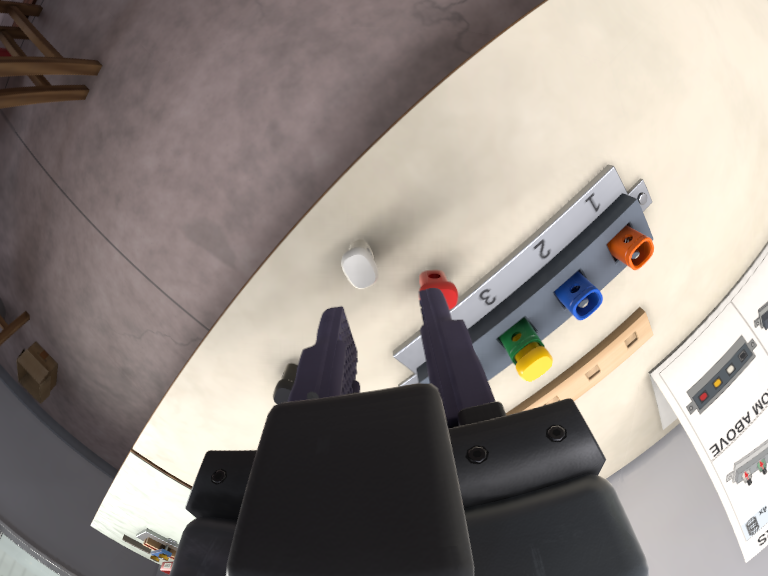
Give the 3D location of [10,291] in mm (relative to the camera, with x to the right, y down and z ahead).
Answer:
(-2198, 21, 1056)

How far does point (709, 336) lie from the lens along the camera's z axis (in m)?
0.250

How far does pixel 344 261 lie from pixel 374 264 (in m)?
0.018

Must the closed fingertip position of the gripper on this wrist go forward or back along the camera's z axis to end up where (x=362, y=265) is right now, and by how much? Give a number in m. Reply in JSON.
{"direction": "forward", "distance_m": 0.031}

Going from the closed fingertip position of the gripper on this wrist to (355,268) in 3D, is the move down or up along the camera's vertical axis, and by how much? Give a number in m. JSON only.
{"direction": "up", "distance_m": 0.028}

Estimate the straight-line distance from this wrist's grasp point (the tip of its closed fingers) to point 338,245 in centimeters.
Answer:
8.1

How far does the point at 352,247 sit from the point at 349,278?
0.077 feet

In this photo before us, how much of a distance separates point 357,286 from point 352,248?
0.074 feet

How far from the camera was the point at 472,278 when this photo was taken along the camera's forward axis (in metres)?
0.231

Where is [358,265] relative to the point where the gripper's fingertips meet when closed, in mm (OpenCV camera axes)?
(-16, -29, 31)

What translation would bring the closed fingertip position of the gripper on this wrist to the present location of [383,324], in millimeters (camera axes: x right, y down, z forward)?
(-2, 11, 89)

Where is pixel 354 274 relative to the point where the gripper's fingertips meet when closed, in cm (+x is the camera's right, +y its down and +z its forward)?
(-1.8, -2.4, 3.4)

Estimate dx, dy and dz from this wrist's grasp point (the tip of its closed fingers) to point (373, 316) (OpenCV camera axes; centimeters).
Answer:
(-0.9, 0.4, 8.6)

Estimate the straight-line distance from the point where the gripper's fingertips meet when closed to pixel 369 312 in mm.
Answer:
85

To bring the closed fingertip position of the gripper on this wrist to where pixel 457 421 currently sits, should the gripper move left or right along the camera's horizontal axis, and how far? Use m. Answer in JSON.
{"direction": "right", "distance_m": 0.019}

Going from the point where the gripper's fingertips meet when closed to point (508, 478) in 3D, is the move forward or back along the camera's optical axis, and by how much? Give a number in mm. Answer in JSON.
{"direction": "back", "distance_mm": 104}

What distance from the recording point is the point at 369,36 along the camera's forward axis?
2.451 feet

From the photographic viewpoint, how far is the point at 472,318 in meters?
0.237

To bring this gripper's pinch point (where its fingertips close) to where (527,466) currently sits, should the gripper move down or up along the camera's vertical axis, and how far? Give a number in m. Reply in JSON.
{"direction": "down", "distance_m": 0.019}

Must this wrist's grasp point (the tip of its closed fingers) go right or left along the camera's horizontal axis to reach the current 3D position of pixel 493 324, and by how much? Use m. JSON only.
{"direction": "right", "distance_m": 0.075}
